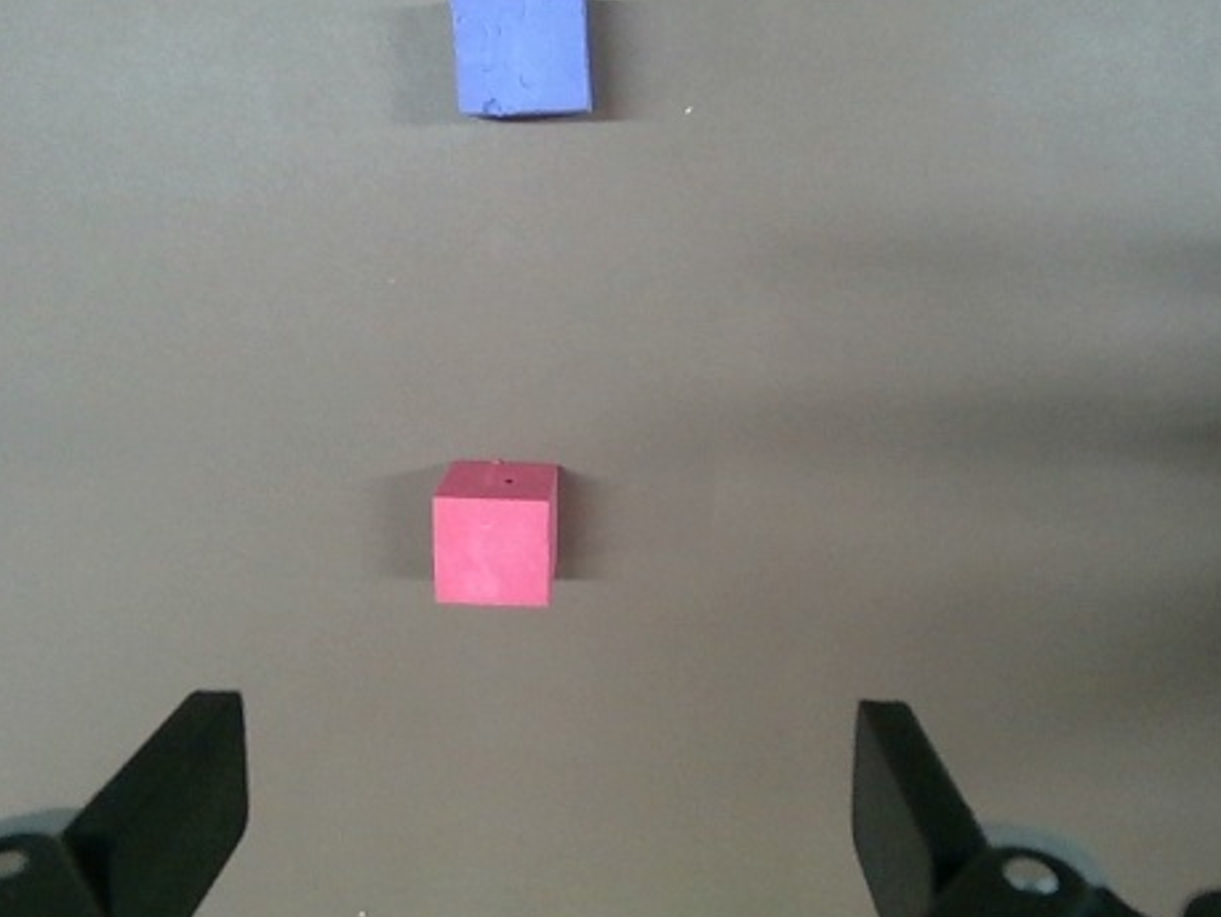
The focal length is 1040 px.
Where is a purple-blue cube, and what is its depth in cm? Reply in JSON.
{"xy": [523, 49], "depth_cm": 48.1}
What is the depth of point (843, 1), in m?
0.529
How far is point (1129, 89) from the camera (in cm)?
53.6
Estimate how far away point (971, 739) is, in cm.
62.0
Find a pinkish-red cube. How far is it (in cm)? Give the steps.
Pixel: (494, 531)
Edges: (495, 462), (495, 606)
Span in the image = 606 - 462 = 144 px
Real span ~ 7.8 cm
Distance = focal length * real span / span in the image = 1040 * 7.8 / 144 = 56.3 cm
